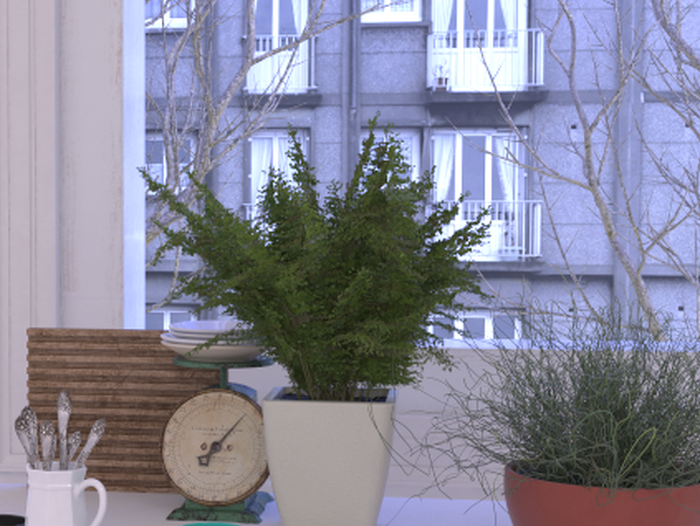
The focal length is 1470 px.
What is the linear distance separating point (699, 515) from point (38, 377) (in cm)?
95

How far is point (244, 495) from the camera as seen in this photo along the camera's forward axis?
6.31 feet

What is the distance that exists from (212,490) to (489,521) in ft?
1.20

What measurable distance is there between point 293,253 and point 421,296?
0.61 ft

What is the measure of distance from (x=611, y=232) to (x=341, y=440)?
7.72 feet

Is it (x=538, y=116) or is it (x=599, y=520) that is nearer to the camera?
(x=599, y=520)

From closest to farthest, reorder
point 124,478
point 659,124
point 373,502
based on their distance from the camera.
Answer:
1. point 373,502
2. point 124,478
3. point 659,124

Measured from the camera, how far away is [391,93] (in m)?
5.70

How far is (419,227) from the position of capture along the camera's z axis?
5.85 ft

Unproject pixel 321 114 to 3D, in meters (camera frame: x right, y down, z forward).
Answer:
(-0.11, -0.57, 5.72)

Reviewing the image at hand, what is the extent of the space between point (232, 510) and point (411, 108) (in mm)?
3898

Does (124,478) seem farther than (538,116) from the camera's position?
No

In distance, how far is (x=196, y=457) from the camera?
1.94 meters

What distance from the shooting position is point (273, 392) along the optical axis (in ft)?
6.17

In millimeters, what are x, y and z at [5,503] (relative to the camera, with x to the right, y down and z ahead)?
(-477, 335, 1993)

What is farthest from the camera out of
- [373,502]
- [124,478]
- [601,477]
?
[124,478]

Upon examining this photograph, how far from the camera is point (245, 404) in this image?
6.41 feet

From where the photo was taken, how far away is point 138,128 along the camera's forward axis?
8.39 ft

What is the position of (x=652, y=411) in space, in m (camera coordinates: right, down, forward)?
(0.36, 0.18, 1.81)

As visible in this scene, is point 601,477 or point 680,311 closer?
point 601,477

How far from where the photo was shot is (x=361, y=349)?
182 cm

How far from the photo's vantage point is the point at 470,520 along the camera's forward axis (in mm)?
1964

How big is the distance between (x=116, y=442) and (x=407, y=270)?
57 centimetres
